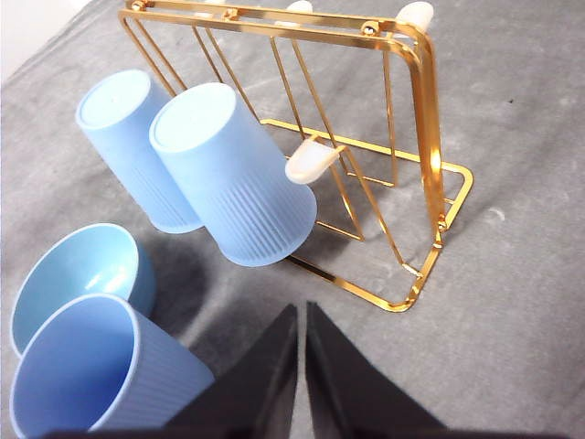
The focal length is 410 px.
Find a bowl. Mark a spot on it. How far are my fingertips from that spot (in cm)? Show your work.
Where the fingertips would meet: pixel (303, 317), depth ≈ 12.3 cm
Bowl: pixel (82, 269), depth ≈ 37.4 cm
Ahead = object depth − fingertip depth = 37.4 − 12.3 = 25.1 cm
Right of the fingertips ≈ -19.7 cm
Down from the fingertips ≈ 1.7 cm
Straight-line distance = √(ahead² + right² + down²) = √(25.1² + (-19.7)² + 1.7²) = 32.0 cm
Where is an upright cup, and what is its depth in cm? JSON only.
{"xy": [92, 376], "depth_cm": 27.7}
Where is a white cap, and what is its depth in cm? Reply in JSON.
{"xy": [313, 161], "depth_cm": 19.3}
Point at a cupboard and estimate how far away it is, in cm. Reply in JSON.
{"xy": [430, 183], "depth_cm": 24.1}
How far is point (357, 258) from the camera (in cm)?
32.1
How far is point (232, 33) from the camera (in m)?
0.56
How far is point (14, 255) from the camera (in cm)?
46.7
